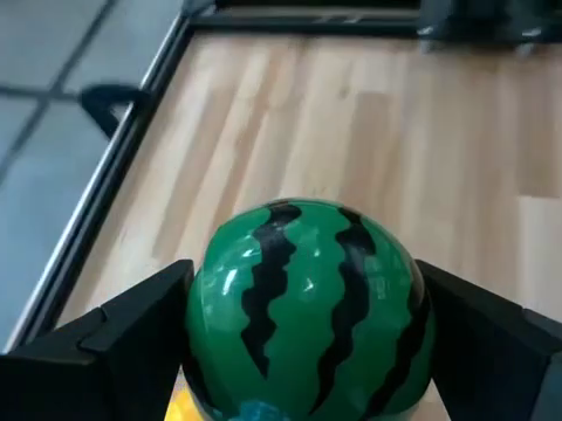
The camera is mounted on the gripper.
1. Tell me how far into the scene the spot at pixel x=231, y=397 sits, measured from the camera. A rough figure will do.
Approximately 7 cm.
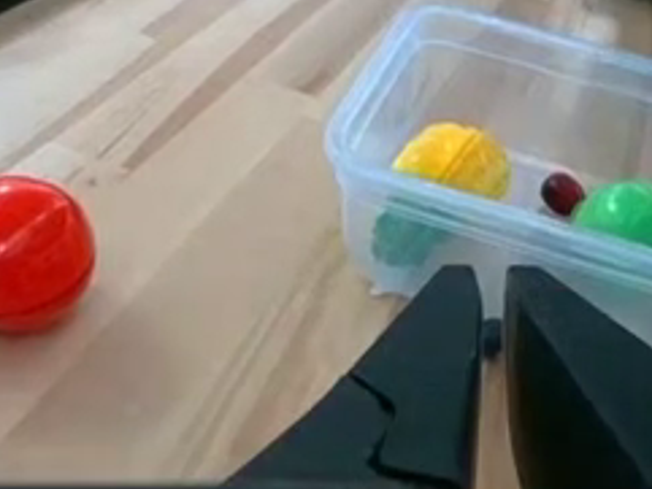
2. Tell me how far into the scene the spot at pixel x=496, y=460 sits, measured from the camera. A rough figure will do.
Approximately 30 cm.
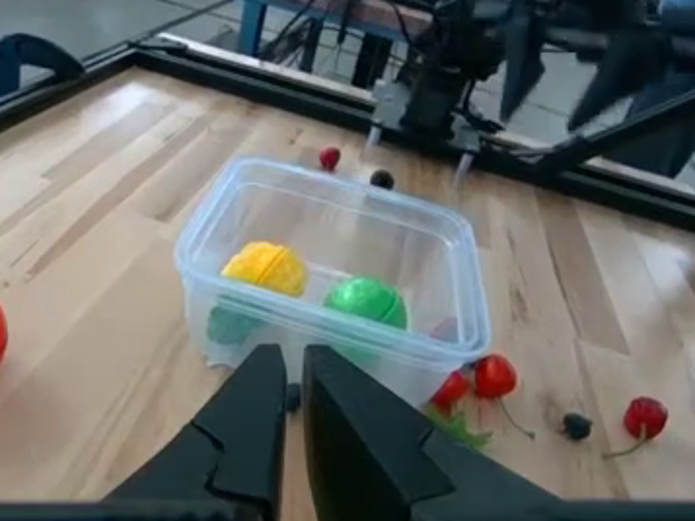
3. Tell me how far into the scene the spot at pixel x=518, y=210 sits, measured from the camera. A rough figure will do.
Approximately 67 cm.
